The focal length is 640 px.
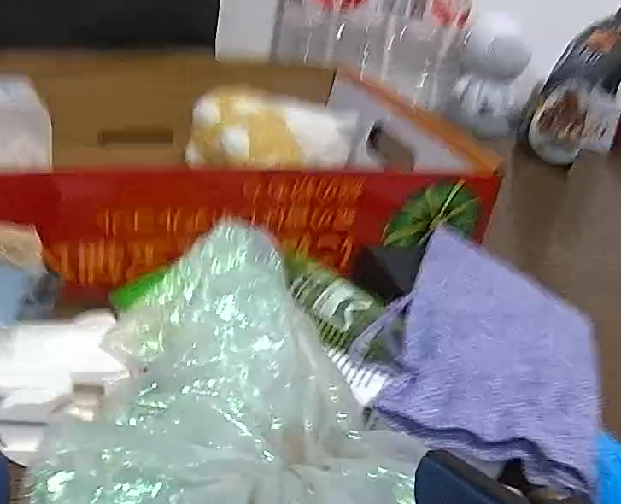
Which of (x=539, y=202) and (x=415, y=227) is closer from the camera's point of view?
(x=415, y=227)

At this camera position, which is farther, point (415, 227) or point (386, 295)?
point (415, 227)

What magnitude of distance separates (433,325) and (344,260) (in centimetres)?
8.9

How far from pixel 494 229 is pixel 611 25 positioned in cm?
33.5

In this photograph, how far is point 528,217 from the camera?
0.488 meters

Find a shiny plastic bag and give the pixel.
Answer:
(220, 452)

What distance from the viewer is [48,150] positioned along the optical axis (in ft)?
1.100

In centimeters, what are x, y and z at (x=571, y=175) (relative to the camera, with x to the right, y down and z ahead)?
(27.0, -8.1, 62.0)

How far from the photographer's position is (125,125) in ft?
1.540

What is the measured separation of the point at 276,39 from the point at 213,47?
142 millimetres

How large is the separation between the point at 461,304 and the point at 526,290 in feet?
0.192

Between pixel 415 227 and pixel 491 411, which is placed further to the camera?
pixel 415 227

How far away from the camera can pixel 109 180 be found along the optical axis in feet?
0.830

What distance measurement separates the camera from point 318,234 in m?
0.309

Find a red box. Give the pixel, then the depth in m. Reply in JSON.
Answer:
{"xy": [169, 204], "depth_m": 0.271}

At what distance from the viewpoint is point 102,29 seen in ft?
1.587

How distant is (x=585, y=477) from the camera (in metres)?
0.194

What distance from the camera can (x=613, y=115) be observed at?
0.763 meters

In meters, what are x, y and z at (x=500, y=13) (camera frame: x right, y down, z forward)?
(0.233, -0.284, 0.704)
